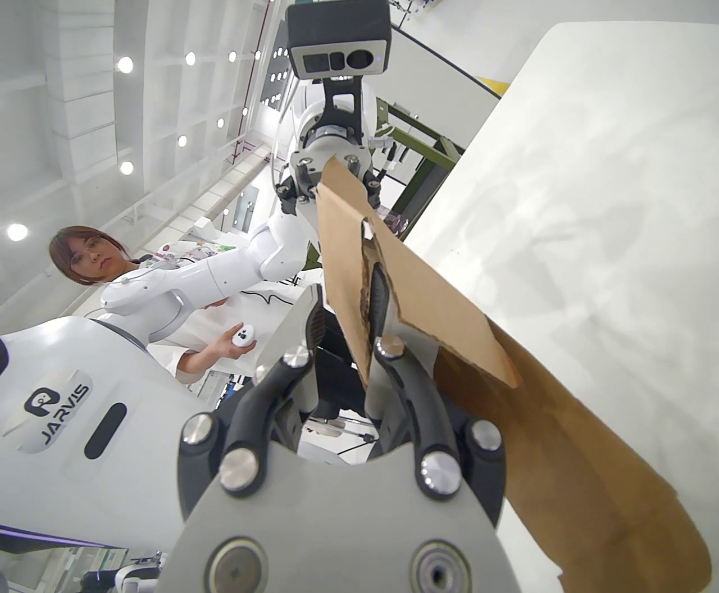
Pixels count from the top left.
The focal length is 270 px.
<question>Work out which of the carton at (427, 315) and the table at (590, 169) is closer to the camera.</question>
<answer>carton</answer>
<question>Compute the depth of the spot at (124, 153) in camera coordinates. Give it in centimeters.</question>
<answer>435.2</answer>
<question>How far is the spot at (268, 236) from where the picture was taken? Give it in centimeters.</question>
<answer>55.5</answer>
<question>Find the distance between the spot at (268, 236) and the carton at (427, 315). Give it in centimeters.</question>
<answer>51.8</answer>
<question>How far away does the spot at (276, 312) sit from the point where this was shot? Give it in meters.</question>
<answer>0.903</answer>
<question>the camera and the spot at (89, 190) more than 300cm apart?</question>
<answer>yes</answer>
